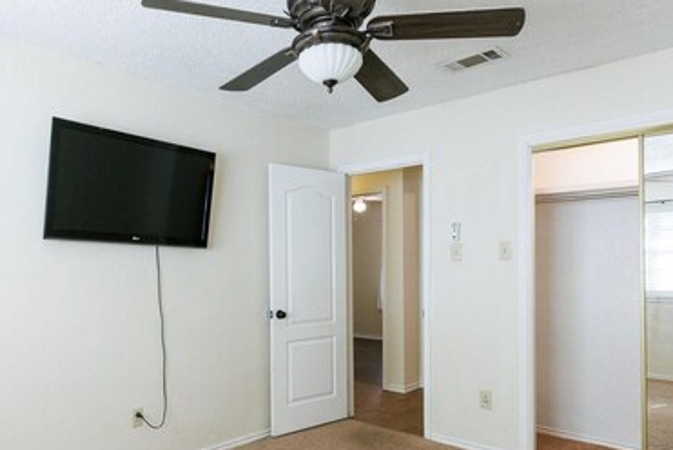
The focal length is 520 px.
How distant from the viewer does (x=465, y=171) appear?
368cm

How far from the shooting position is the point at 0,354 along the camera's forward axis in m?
2.44

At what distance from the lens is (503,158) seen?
3520mm

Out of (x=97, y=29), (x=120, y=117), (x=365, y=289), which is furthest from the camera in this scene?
(x=365, y=289)

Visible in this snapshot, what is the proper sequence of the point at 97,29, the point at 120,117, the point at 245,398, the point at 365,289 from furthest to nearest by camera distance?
1. the point at 365,289
2. the point at 245,398
3. the point at 120,117
4. the point at 97,29

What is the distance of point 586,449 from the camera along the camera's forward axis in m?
3.56

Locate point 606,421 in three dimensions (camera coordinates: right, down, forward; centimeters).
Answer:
(189, 140, 365)

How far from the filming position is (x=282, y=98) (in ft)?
11.9

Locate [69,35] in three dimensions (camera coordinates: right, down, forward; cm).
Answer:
(-134, -94, 260)

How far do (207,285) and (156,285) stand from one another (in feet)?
1.28

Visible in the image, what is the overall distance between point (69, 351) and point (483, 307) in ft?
8.49

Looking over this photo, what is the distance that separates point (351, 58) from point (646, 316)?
7.87 feet

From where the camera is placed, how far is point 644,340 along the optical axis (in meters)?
3.05

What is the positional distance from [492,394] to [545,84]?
6.60ft

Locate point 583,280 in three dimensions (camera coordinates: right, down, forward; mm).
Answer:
(1751, 413, 3800)

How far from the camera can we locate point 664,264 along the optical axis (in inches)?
120

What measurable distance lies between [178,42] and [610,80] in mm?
2424

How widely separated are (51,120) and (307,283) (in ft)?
6.89

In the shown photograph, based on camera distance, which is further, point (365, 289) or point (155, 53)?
point (365, 289)

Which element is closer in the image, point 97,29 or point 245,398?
point 97,29

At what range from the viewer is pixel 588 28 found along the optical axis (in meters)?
2.71

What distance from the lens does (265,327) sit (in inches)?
151
